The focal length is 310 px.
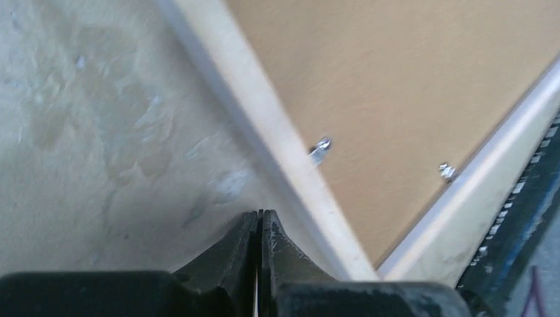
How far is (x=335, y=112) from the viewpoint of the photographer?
15.7 centimetres

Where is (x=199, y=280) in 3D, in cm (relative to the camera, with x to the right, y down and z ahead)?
(-1.8, 2.8, 7.0)

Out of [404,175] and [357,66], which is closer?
[357,66]

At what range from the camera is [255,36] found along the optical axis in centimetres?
12.6

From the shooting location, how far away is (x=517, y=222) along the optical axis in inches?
12.60

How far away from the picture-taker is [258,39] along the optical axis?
127 mm

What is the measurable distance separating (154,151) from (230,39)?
0.052m

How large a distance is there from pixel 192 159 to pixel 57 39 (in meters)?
0.060

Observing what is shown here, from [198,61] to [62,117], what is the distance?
0.051 meters

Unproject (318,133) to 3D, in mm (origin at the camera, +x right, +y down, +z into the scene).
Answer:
(19, -13, 153)

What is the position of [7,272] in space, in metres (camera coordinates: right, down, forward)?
(-0.094, 0.039, 0.103)

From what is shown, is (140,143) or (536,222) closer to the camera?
(140,143)

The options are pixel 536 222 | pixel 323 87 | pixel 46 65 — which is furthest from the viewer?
pixel 536 222

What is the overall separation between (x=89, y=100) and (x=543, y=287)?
1.788 ft

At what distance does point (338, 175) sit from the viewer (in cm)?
16.6

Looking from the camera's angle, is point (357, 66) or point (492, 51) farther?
point (492, 51)

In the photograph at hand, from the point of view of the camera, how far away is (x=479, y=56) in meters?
0.211

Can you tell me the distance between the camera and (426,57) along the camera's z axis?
184mm

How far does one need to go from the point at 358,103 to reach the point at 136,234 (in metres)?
0.123

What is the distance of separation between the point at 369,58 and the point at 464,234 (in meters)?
0.201

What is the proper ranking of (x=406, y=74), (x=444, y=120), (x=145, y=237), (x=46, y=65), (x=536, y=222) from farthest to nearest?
1. (x=536, y=222)
2. (x=444, y=120)
3. (x=406, y=74)
4. (x=145, y=237)
5. (x=46, y=65)

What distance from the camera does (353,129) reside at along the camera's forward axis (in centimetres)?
16.5

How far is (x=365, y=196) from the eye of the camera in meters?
0.180
